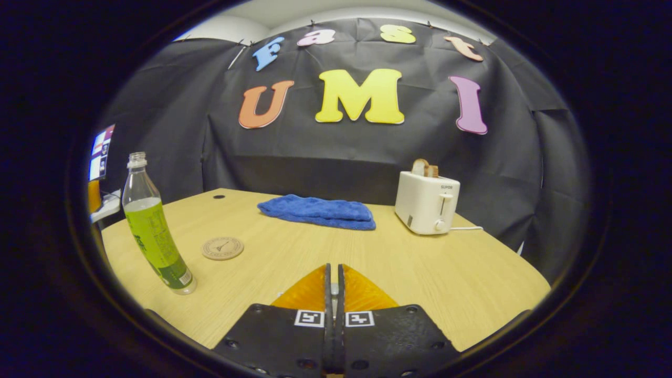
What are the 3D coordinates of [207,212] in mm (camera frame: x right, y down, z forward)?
(-439, 72, 431)

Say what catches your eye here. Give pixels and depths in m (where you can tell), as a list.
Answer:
- folded blue towel (317,211): 0.486 m
- bottle (155,231)
- round wooden coaster (222,248): 0.266 m
- white toaster (428,202): 0.371 m

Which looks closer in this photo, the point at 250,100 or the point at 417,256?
the point at 417,256

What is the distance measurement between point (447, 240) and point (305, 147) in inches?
24.54

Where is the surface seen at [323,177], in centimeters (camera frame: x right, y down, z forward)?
(-5.7, -7.2, 66.5)

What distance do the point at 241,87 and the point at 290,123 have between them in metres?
0.491

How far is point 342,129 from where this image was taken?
60.8 cm

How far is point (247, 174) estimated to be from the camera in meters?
0.734

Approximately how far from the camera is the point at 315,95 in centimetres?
60.2

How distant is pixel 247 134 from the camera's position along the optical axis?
0.690 metres

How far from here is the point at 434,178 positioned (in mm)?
374

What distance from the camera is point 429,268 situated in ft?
0.819

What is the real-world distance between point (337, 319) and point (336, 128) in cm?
66.0

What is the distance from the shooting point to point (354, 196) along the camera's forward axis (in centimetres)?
66.4

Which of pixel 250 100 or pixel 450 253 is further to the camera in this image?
pixel 250 100

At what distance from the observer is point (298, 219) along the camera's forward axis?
46.1 centimetres

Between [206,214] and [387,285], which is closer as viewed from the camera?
[387,285]

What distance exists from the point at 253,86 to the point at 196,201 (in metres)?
0.737
